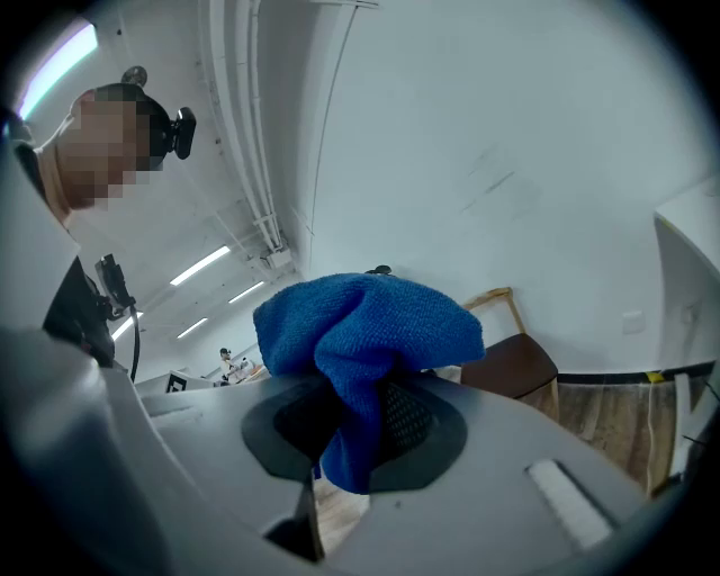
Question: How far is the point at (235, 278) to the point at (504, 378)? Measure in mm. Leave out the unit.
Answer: 5857

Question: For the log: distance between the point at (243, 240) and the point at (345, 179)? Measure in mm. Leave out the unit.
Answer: 3324

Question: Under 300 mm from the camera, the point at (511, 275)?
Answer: No.

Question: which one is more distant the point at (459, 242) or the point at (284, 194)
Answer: point at (284, 194)

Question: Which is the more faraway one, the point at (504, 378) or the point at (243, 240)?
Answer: point at (243, 240)

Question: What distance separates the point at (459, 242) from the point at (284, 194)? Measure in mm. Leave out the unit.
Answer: 2915

